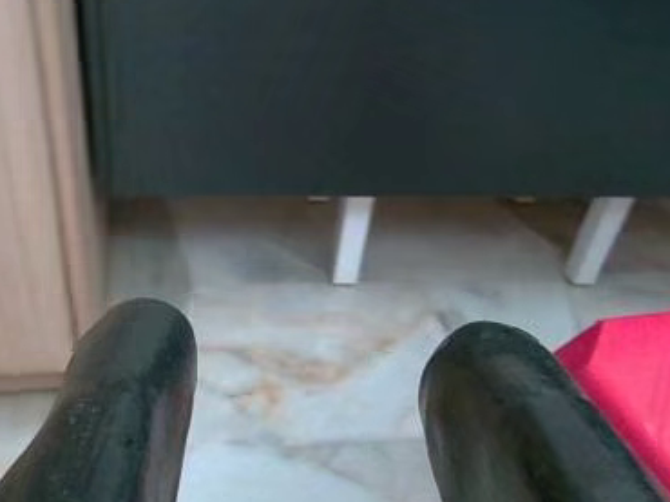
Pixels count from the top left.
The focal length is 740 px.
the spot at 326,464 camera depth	88.1 cm
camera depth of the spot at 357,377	101.0 cm
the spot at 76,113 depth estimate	73.5 cm
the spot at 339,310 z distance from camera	112.0 cm
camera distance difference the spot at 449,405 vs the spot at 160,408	2.1 cm
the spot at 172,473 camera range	8.8 cm
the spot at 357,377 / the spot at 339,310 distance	14.0 cm
